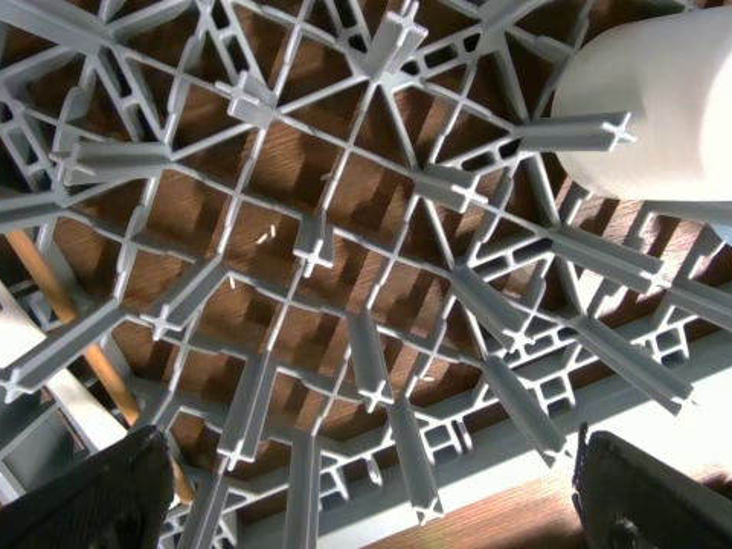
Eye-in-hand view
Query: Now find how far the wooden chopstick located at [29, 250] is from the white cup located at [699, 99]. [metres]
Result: about 0.259 m
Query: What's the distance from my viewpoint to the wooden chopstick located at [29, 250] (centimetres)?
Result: about 21.7 cm
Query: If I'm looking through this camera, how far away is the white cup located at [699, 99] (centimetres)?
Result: about 14.1 cm
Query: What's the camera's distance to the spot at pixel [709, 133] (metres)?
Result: about 0.143 m
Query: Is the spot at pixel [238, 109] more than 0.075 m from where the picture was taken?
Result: yes
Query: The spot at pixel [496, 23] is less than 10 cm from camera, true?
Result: no
